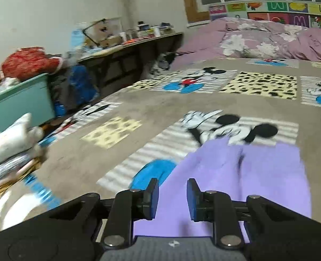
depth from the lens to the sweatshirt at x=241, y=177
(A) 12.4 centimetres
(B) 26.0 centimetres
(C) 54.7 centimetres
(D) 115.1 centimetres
(B) 26.0 centimetres
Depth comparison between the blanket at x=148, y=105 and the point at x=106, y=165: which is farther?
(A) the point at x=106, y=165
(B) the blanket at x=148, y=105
(B) the blanket at x=148, y=105
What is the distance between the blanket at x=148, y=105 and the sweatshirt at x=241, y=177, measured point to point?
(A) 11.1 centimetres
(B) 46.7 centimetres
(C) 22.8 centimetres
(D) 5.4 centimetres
(B) 46.7 centimetres
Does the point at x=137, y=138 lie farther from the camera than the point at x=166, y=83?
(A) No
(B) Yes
(A) No
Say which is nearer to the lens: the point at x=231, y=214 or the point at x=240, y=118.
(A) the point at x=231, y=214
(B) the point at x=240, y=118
(A) the point at x=231, y=214
